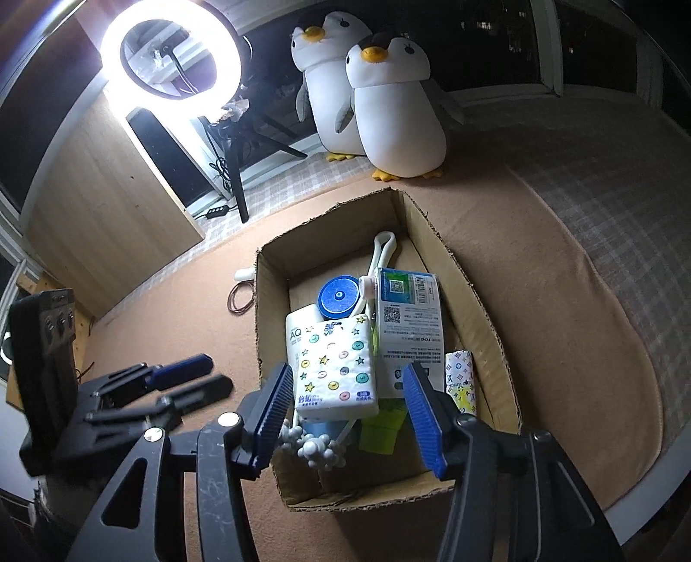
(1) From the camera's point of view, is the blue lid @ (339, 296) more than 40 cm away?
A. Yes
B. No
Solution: B. No
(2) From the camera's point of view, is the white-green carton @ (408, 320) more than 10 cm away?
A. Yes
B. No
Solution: A. Yes
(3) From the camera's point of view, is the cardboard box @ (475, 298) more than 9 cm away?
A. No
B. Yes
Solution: B. Yes
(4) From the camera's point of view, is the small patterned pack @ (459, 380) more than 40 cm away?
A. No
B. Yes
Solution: A. No
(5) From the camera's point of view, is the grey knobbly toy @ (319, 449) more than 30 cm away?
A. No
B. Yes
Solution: A. No
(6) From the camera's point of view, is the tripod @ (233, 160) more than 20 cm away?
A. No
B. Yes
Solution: B. Yes
